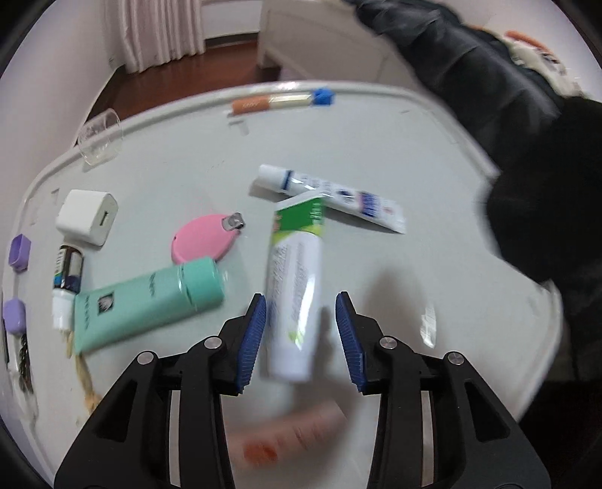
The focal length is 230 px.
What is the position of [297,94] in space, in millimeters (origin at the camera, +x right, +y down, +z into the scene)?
(-5, -167, 219)

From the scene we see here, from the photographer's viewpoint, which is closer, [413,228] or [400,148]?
[413,228]

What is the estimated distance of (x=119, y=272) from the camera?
0.404 feet

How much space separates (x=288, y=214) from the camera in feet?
0.468

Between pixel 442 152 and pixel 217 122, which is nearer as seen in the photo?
pixel 217 122

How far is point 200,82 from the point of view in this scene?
0.915 meters

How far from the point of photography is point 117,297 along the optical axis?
0.100 metres

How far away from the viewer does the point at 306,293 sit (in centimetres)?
11.8

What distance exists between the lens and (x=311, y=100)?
0.223m

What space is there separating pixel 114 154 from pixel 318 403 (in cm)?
27.6

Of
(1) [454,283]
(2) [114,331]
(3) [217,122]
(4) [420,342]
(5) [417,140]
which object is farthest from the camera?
(5) [417,140]

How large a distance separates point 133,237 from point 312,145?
0.547ft

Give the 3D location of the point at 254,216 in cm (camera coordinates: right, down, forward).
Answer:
(-3.3, -2.0, 15.6)

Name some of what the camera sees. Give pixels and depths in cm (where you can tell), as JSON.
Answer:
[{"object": "white charger", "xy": [88, 216]}, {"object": "teal tube", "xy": [147, 301], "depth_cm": 10.2}, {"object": "blurred peach tube", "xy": [290, 433], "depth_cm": 8.6}, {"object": "white tabletop", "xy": [395, 158], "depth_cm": 20.6}, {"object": "pink oval case", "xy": [203, 241], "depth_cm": 13.5}]

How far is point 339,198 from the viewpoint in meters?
0.160

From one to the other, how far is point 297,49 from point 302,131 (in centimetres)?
80.3

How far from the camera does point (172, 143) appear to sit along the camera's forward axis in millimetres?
178

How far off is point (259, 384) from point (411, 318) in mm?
104
